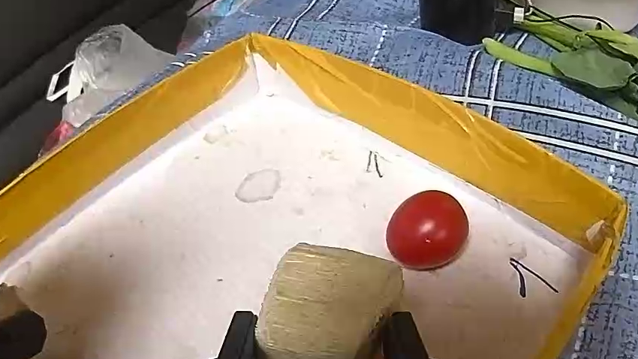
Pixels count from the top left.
Input: A hand reaching in from which edge of the photo is more likely to knock the white foam tray seen at [584, 224], right or left?
Output: right
Input: Pushing it toward the image centre, which direction does the white foam tray seen at [584, 224] go: right or left?
Output: left
